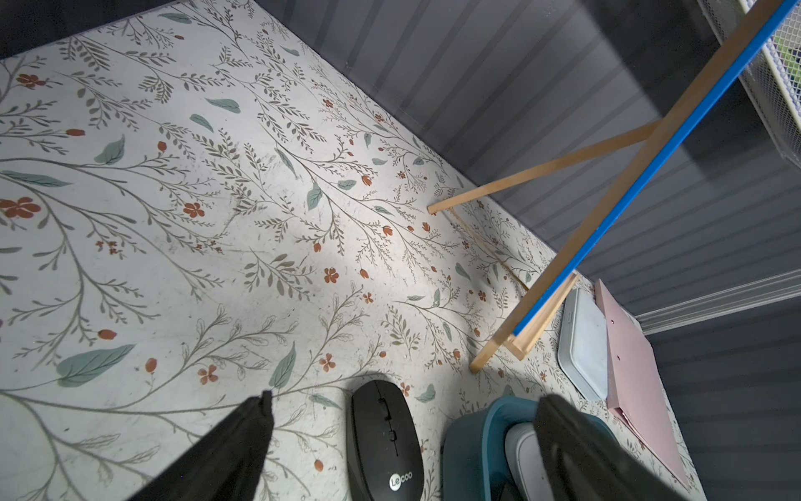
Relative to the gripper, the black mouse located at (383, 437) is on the left.
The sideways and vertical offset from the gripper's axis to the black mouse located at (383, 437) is 1.3 centimetres left and 13.3 centimetres down.
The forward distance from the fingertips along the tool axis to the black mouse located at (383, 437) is 7.2 centimetres.
